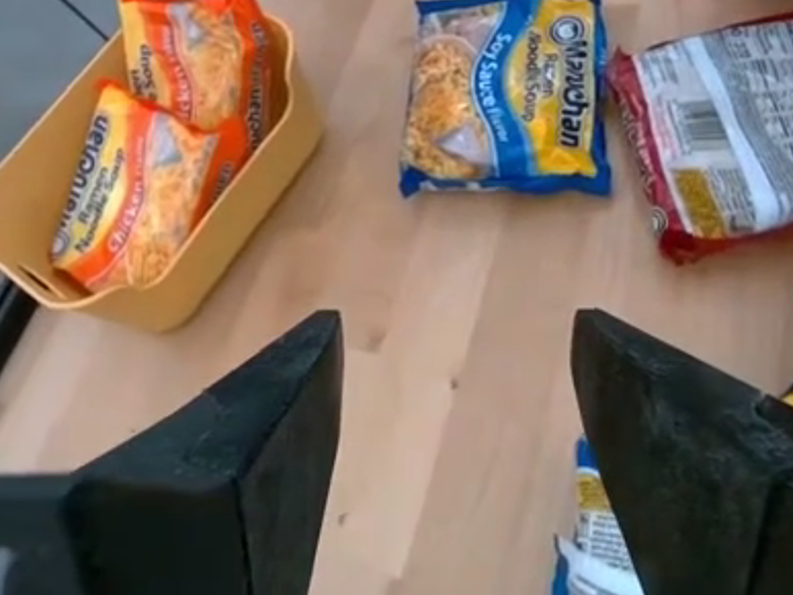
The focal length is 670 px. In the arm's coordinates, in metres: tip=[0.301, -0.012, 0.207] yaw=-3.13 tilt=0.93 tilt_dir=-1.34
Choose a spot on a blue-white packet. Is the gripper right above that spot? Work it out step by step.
Blue-white packet: pixel (587, 546)
Spot straight below the gripper: (565, 528)
Error right in the image ~ 0.009 m
Error up in the image ~ -0.011 m
Image right, in the arm's axes = (cos(yaw), sin(yaw)) = (cos(-3.13), sin(-3.13)) = (-1.000, -0.012)
Image up, in the arm's axes = (-sin(yaw), cos(yaw)) = (0.012, -1.000)
Move = error right * image right + error up * image up = 0.009 * (-1.000, -0.012) + (-0.011) * (0.012, -1.000) = (-0.009, 0.011) m
New position = tip + move = (0.301, -0.012) + (-0.009, 0.011) = (0.292, -0.001) m
Distance to move = sqrt((-0.009)**2 + 0.011**2) = 0.014 m
Lined up (within 0.02 m)? 0.014 < 0.02, so yes
